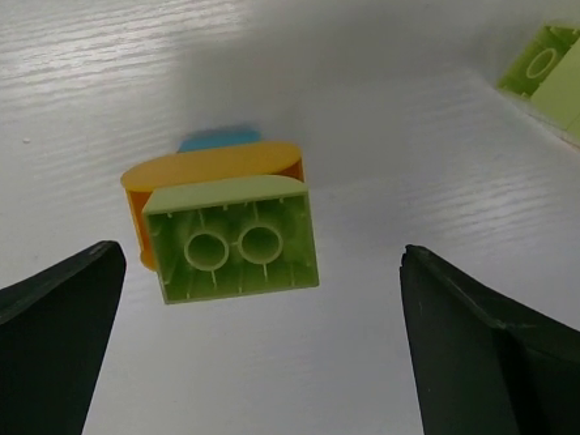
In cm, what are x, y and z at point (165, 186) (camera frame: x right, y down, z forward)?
(-3.9, -1.0, 16.1)

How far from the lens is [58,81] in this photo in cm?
20.4

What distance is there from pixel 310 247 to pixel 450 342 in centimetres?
5.7

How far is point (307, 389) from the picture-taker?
10.73 inches

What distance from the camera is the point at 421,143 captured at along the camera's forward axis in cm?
22.1

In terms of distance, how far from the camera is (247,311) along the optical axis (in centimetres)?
25.2

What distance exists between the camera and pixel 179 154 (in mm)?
198

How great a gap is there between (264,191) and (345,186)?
0.287ft

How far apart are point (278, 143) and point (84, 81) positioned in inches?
3.30

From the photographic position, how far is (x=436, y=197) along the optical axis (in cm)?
23.1

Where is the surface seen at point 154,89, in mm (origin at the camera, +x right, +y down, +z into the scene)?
(-56, -53, 207)

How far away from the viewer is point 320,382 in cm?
27.1

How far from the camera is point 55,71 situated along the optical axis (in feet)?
0.67

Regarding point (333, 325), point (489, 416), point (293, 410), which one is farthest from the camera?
point (293, 410)

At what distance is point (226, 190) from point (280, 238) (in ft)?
0.07

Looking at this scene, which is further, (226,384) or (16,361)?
(226,384)

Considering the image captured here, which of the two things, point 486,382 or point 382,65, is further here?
point 382,65

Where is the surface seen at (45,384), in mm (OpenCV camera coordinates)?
(-49, 34, 103)

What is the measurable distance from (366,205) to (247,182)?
3.55 inches

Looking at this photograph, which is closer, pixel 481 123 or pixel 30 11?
pixel 30 11

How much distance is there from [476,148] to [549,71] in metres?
0.05

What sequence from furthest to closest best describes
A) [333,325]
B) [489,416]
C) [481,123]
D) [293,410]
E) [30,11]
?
[293,410], [333,325], [481,123], [30,11], [489,416]

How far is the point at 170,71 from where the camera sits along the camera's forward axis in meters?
0.20
